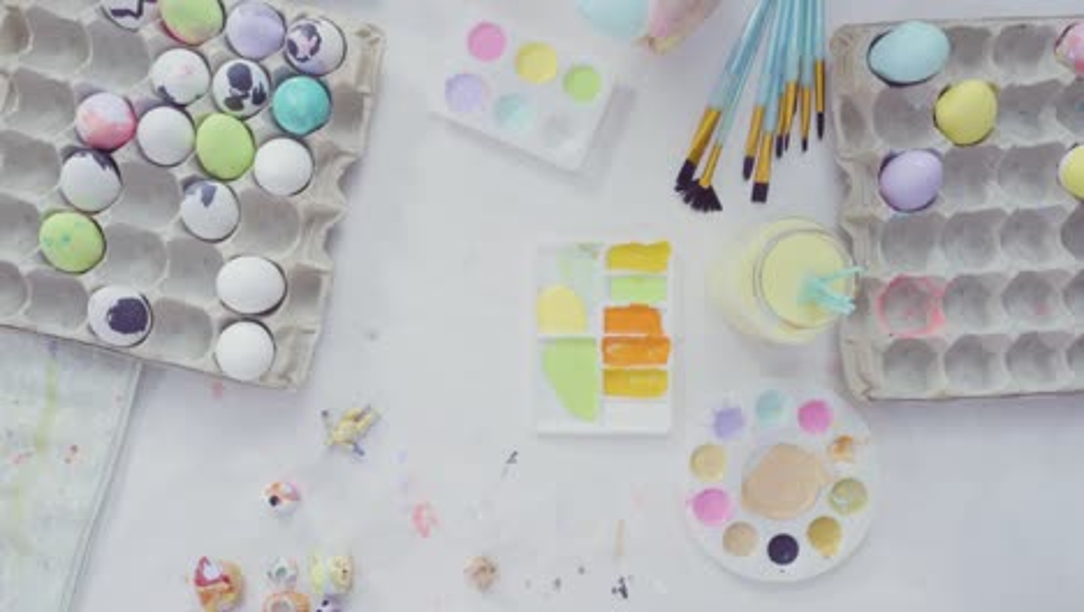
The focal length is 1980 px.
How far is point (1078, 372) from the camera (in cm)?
159.6
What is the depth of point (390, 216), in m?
1.60
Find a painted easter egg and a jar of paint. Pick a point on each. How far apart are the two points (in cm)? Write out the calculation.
Painted easter egg: pixel (909, 54), depth ≈ 152.7 cm
Jar of paint: pixel (784, 281), depth ≈ 152.7 cm
Gap in the image plane ≈ 20.0 cm
Depth gap = 152.7 - 152.7 = 0.0 cm
Distance = √(gap in the image plane² + depth gap²) = √(20.0² + 0.0²) = 20.0 cm
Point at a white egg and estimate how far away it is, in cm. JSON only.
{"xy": [251, 286], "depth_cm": 154.0}
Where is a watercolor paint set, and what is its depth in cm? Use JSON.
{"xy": [603, 337], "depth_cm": 159.7}
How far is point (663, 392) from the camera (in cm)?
159.9
